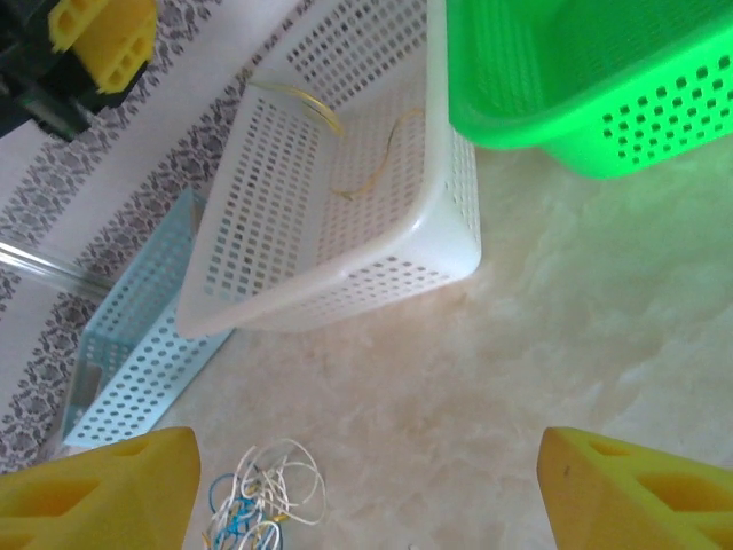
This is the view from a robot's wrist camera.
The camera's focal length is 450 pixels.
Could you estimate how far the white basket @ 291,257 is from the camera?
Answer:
17.3 inches
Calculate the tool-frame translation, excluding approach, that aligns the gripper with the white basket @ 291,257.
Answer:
2.8 inches left, 3.9 inches down
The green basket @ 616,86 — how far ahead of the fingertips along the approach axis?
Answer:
4.6 inches
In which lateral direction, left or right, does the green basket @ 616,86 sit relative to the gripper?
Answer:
right
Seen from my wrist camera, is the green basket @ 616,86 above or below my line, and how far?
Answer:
2.6 inches up
